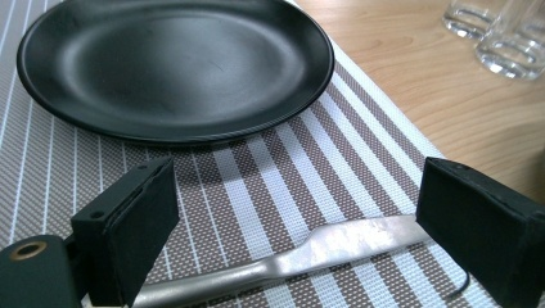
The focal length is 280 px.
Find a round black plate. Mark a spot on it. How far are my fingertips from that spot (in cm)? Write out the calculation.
Where the fingertips would meet: at (295, 172), depth ≈ 11.4 cm
Round black plate: at (163, 72), depth ≈ 20.7 cm
Forward = object depth - fingertip depth = 20.7 - 11.4 = 9.3 cm
Right of the fingertips ≈ -9.0 cm
Down from the fingertips ≈ -6.8 cm
Total distance = √(forward² + right² + down²) = √(9.3² + (-9.0)² + (-6.8)²) = 14.6 cm
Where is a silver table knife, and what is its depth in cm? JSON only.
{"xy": [345, 241], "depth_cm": 14.1}
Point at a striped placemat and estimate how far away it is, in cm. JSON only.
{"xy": [328, 170], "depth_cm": 17.6}
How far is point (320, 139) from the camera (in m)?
0.191
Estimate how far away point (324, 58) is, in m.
0.210
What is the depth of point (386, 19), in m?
0.328
